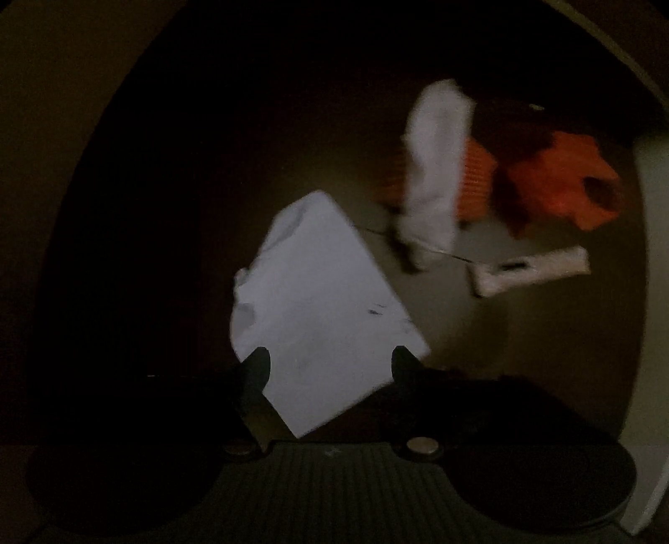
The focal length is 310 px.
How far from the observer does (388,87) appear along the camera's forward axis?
0.753 feet

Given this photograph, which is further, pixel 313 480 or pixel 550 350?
pixel 550 350

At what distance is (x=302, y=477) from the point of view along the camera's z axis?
0.164 ft

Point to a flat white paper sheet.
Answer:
(322, 301)

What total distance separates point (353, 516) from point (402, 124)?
0.261 meters

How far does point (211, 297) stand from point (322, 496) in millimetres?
197

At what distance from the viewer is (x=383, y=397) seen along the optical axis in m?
0.232

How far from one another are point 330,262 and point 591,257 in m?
0.290

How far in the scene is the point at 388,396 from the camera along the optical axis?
0.762ft

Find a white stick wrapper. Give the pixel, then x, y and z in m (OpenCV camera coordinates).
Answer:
(534,268), at (0.187, -0.011, 0.242)

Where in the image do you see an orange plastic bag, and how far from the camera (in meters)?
(560, 184), 0.210 meters

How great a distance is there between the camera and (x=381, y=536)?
36 mm

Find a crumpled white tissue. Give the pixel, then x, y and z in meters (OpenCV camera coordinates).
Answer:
(435, 167), at (0.063, -0.069, 0.175)

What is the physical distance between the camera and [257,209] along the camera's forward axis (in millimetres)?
224

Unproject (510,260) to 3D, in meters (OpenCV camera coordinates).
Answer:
(0.159, -0.017, 0.243)

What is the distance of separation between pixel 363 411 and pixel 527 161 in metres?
0.259

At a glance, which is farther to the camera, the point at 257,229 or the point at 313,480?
the point at 257,229

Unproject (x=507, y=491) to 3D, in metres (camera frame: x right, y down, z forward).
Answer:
(0.033, 0.039, 0.040)

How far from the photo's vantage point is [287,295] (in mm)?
230

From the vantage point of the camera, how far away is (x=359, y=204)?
0.231 meters
